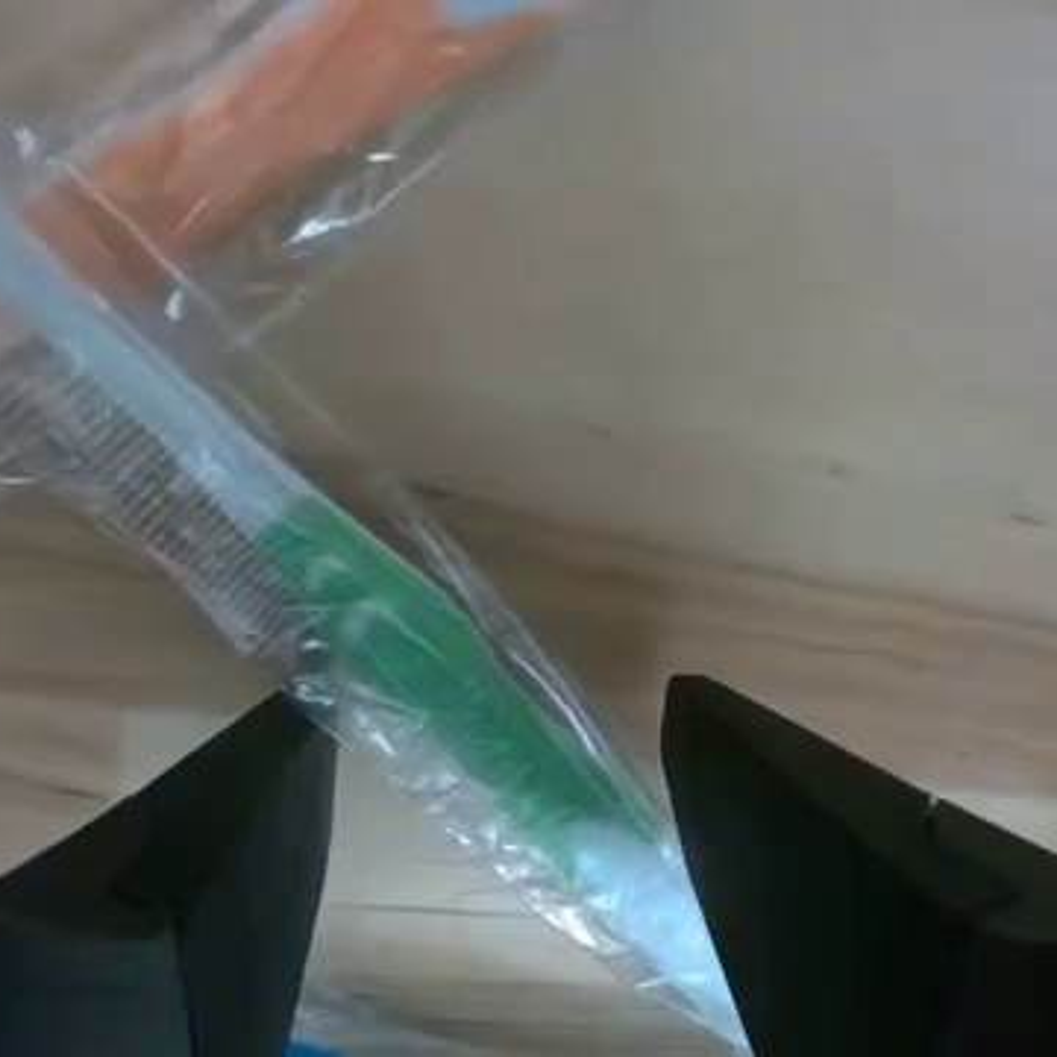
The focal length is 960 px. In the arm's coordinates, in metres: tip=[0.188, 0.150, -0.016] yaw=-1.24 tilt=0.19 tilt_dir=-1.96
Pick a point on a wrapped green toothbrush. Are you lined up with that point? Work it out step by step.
Wrapped green toothbrush: pixel (424, 665)
Going straight down, the gripper lands at: (517, 703)
Gap right in the picture ≈ -0.011 m
Gap up in the picture ≈ 0.008 m
Picture right, in the arm's axes = (cos(yaw), sin(yaw)) = (cos(-1.24), sin(-1.24)) = (0.325, -0.946)
Picture up, in the arm's axes = (-sin(yaw), cos(yaw)) = (0.946, 0.325)
Move = gap right · picture right + gap up · picture up = -0.011 · (0.325, -0.946) + 0.008 · (0.946, 0.325) = (0.004, 0.013) m
Target = tip + move = (0.188, 0.150) + (0.004, 0.013) = (0.192, 0.163) m
Distance to move = √(0.004² + 0.013²) = 0.014 m
Lined up (within 0.02 m)? 0.014 < 0.02, so yes
